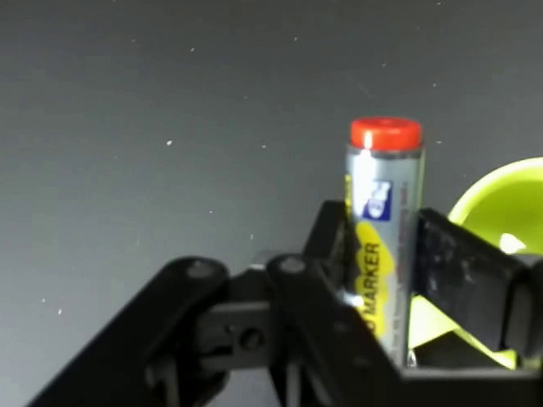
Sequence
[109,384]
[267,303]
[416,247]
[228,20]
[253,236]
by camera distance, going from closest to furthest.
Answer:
[109,384] → [267,303] → [416,247] → [253,236] → [228,20]

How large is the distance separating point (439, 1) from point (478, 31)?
30 mm

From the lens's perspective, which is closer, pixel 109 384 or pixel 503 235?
pixel 109 384

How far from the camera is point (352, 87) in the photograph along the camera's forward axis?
1.171 ft

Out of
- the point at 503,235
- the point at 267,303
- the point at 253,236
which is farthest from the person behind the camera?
the point at 253,236

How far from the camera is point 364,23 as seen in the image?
0.36 metres

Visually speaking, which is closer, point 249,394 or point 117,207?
point 249,394

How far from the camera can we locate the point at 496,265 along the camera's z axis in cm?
12.6

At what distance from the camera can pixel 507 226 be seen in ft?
1.02

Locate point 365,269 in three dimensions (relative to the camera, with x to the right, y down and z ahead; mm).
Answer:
(25, 17, 158)

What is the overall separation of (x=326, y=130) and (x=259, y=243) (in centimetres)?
7.7

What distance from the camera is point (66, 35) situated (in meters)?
0.40

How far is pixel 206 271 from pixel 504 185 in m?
0.17

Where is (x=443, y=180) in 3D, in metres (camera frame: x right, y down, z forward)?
(0.097, -0.013, 0.340)

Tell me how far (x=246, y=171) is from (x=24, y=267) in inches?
5.96

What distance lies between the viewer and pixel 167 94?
14.85 inches

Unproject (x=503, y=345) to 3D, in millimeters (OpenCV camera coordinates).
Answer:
(37, 23, 97)

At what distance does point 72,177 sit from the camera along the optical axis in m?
0.38

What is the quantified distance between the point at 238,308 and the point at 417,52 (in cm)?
28.0

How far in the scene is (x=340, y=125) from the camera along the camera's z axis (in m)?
0.35

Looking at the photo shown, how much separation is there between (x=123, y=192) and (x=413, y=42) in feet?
0.65

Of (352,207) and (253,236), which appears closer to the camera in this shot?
(352,207)

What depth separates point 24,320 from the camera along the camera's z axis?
1.217ft
